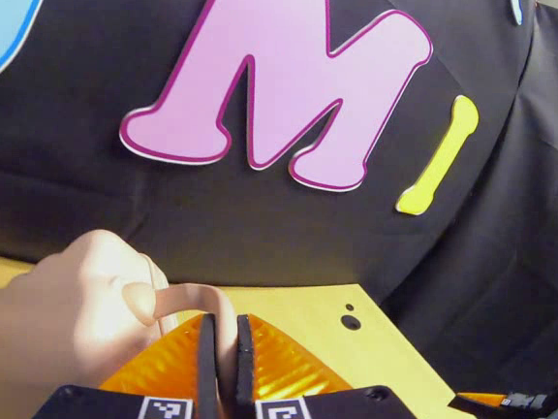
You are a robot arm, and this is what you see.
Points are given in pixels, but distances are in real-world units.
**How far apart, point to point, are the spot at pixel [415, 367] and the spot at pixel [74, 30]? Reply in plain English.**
Somewhere around 39 in.

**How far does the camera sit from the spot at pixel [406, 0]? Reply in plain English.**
It's about 15 in away.

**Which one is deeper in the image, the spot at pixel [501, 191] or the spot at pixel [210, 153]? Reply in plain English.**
The spot at pixel [501, 191] is the more distant one.

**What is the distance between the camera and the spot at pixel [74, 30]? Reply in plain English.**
Around 9 in.

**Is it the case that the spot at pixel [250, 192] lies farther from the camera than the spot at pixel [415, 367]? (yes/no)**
no

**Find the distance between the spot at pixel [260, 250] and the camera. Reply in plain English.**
Depth: 23 in.

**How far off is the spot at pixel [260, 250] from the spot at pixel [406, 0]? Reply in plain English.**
The distance is about 22 in.

